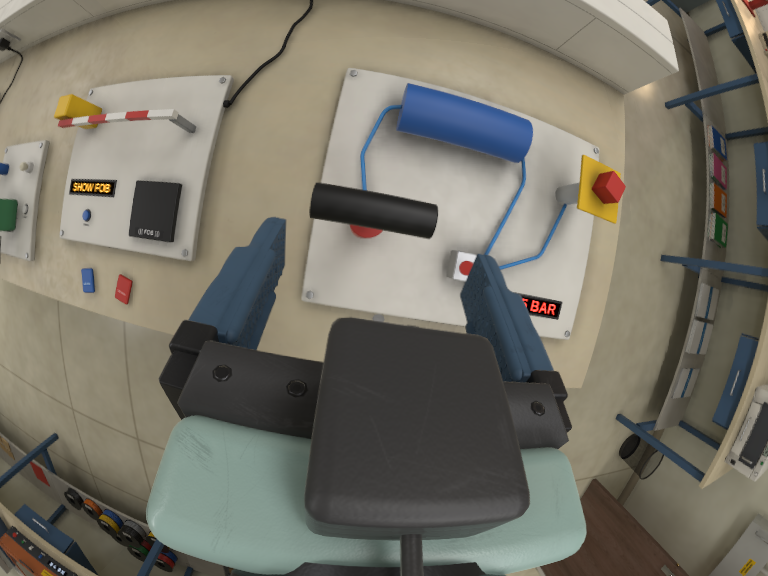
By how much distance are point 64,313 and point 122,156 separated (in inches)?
65.43

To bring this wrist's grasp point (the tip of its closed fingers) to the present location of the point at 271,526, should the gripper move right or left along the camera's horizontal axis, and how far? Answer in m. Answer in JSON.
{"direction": "left", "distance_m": 0.017}

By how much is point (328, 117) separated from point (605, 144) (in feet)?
1.683

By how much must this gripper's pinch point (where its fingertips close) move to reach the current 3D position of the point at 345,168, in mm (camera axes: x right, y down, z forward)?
(-51, -152, 264)

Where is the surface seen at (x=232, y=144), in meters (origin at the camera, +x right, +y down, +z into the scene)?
(-0.231, -0.219, 0.415)

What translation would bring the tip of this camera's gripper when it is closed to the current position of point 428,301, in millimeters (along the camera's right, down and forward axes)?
(67, 34, 304)

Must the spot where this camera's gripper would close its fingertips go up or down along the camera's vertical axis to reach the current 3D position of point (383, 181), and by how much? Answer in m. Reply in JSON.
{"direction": "up", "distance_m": 0.134}

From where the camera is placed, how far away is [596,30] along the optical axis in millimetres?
317

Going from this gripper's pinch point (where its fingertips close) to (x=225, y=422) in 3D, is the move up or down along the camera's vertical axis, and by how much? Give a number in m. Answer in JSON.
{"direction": "down", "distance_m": 0.043}

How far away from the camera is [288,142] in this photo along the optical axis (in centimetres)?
42.4

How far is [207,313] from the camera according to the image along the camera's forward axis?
0.289 ft

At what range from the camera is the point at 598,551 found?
51.46 inches

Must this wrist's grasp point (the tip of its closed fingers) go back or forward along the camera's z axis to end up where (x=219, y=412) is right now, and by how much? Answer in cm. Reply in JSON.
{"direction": "back", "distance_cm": 10.1}

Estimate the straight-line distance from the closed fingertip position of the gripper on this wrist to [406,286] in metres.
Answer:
0.300

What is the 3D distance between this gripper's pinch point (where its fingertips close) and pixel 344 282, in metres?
0.293

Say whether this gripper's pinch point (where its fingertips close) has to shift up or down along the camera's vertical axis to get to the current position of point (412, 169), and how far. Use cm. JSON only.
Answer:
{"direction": "up", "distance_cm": 15.3}

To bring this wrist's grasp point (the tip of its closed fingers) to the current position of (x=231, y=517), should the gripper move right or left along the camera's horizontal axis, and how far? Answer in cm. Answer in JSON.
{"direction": "left", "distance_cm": 2.4}

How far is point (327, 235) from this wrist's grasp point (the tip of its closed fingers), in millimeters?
292

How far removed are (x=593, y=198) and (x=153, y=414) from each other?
1.983 metres

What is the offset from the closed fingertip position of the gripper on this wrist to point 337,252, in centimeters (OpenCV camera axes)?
(-6.2, -3.5, 28.1)
